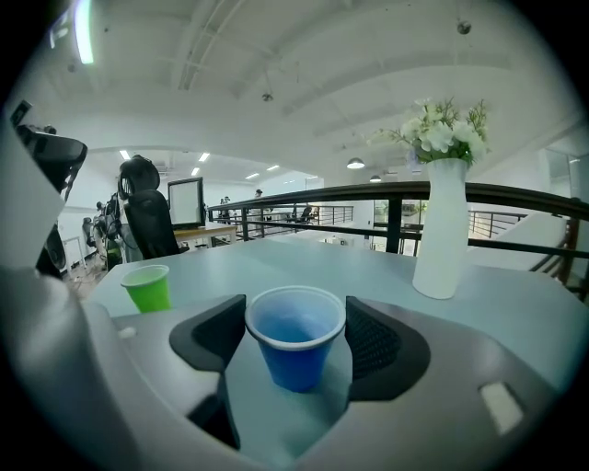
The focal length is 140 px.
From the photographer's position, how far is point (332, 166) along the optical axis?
5746 mm

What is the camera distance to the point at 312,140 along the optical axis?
454.7 centimetres

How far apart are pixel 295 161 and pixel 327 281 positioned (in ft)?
15.72

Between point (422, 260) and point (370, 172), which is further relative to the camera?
point (370, 172)

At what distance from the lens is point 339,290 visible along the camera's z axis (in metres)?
0.26

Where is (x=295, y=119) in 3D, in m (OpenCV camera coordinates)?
(0.027, -3.240, 3.458)

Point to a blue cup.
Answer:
(294,336)

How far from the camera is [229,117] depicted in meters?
2.54

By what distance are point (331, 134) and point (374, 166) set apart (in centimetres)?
260.3

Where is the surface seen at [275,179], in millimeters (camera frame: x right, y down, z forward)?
(-940, -2443, 6553)

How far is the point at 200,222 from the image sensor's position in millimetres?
1140

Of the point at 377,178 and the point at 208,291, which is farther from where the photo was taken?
the point at 377,178

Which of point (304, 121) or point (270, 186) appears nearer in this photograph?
point (304, 121)

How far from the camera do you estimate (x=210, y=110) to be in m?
2.17

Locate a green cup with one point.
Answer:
(146, 286)

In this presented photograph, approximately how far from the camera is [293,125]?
147.81 inches

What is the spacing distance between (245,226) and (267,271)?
4.180ft

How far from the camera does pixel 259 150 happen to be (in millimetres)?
3447

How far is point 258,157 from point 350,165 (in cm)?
261.6
